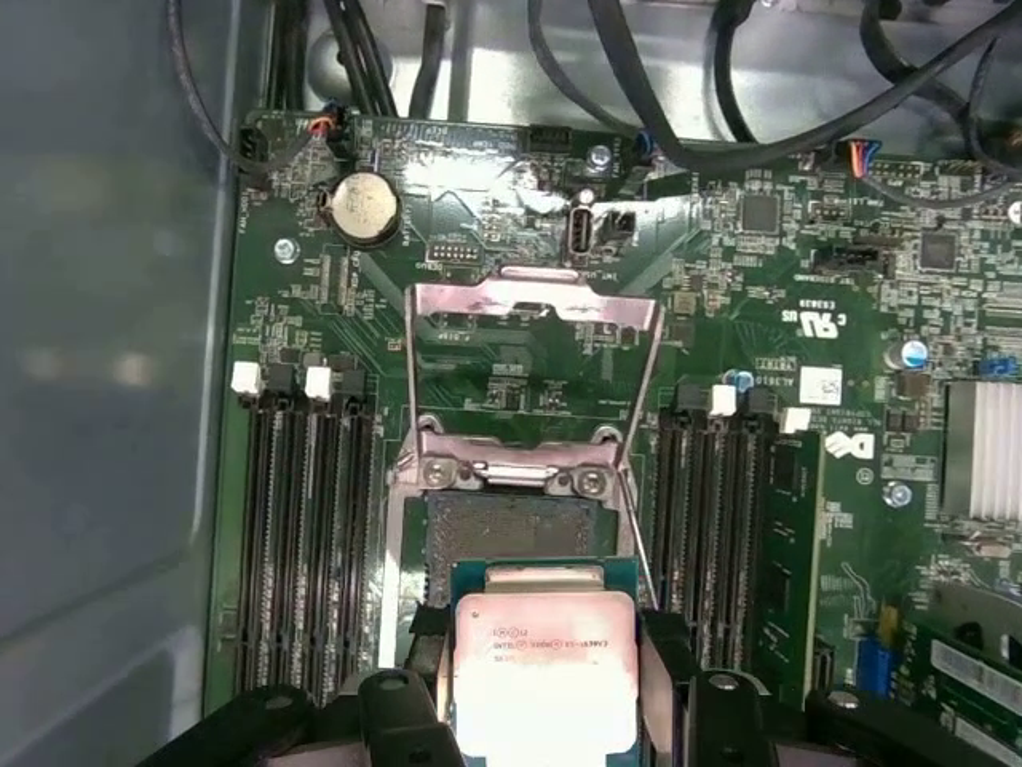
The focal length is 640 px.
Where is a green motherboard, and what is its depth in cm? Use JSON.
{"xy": [719, 355], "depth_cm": 19.8}
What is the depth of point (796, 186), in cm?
19.9
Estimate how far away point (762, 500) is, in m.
0.192
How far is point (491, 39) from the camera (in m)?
0.212
